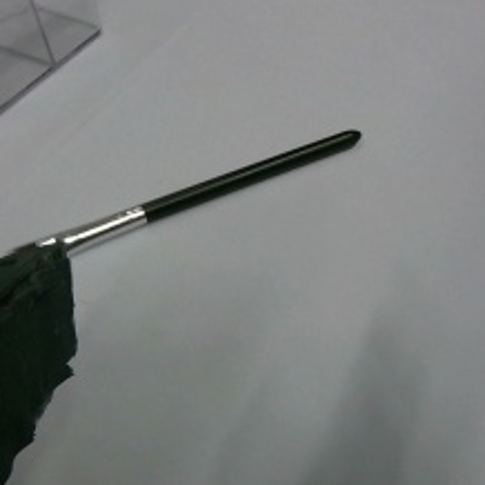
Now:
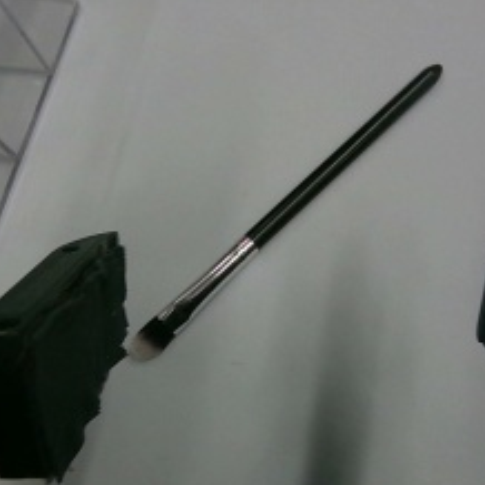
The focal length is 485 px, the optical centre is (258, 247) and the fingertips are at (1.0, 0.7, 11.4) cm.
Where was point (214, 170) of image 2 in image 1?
[144, 158]
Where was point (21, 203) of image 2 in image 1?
out of view
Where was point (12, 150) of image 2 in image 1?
out of view
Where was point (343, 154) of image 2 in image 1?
[250, 170]
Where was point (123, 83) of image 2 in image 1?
[106, 86]
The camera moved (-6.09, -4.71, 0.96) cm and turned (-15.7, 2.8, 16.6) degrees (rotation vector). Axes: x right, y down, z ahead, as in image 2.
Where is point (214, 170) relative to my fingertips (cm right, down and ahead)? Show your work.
In image 1: (144, 158)
Lens distortion: small
Corrected for the turn = (144, 158) rotated by (15.7, -2.8, -16.6) degrees = (65, 55)
Disparity in x = 65 − 214 = -149 px
Pixels from centre = 65 − 258 = -193 px
Depth = (focal length × move right − pixels from centre × move ahead) / disparity = (485 × (-6.09) − (-193) × 0.96) / (-149) = (-2953.65 − (-185.28)) / (-149) = -2768.37 / (-149) = 18.6 cm
Right of the camera = (x − centre x) × depth / focal length = (214 − 258) × 18.6 / 485 = -1.7 cm
Down from the camera = (y − centre y) × depth / focal length = (170 − 247) × 18.6 / 485 = -3.0 cm
Offset = (right, down, depth) − fingertips = (-1.7, -3.0, 18.6) − (1.0, 0.7, 11.4) = (-2.7, -3.7, 7.2) cm
Between the fingers? no
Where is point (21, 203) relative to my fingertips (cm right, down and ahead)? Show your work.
In image 1: out of view, so can't triangulate
Depth ≈ 18.6 cm
Right of the camera = (x − centre x) × depth / focal length = (21 − 258) × 18.6 / 485 = -9.1 cm
Down from the camera = (y − centre y) × depth / focal length = (203 − 247) × 18.6 / 485 = -1.7 cm
Offset = (right, down, depth) − fingertips = (-9.1, -1.7, 18.6) − (1.0, 0.7, 11.4) = (-10.1, -2.4, 7.2) cm
Between the fingers? no
